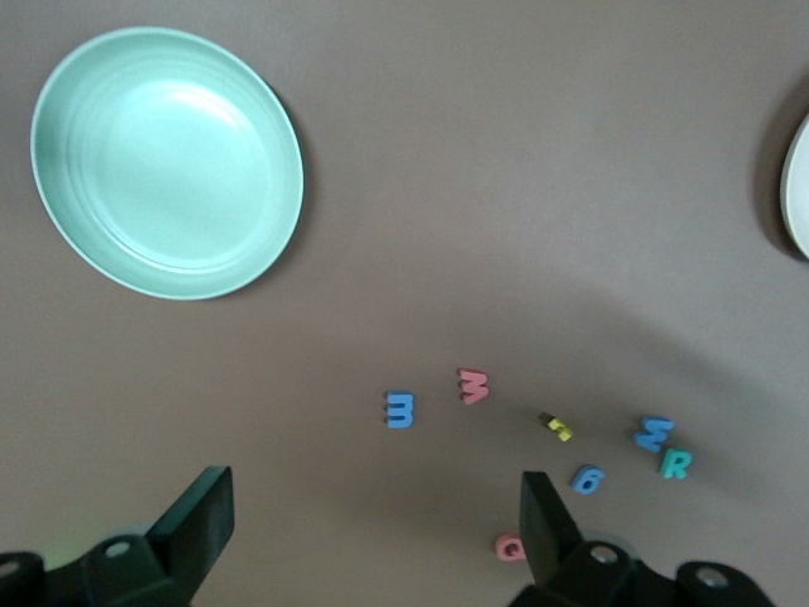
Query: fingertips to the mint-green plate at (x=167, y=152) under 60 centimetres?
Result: Yes
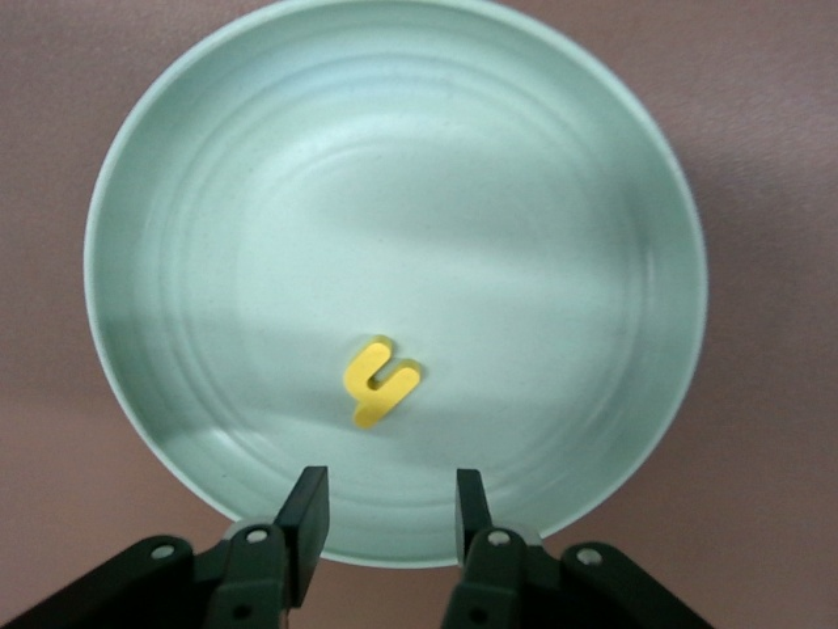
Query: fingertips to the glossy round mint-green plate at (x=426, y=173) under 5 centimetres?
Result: No
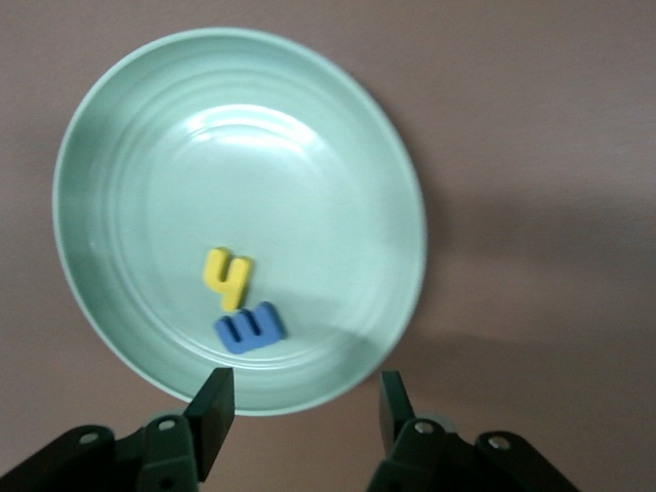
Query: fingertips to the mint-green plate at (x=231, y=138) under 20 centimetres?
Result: Yes
